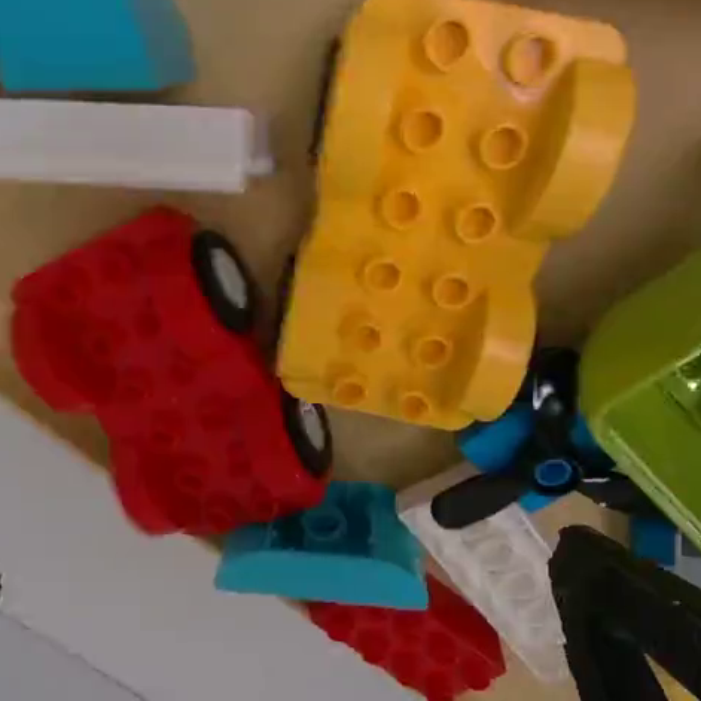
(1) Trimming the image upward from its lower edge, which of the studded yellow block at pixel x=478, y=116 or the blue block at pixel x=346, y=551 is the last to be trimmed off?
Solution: The studded yellow block.
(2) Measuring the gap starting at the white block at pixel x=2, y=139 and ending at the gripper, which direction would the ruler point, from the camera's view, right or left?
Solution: Right.
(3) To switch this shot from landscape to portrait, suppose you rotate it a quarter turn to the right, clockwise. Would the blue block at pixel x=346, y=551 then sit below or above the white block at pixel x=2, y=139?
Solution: Below.
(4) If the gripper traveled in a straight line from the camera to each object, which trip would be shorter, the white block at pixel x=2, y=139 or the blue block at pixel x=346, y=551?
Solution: The white block.
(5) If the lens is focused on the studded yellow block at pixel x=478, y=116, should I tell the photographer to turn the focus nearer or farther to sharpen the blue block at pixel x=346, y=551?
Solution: Farther.
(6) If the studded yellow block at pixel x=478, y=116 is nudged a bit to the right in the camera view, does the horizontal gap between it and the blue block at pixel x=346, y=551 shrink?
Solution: No.
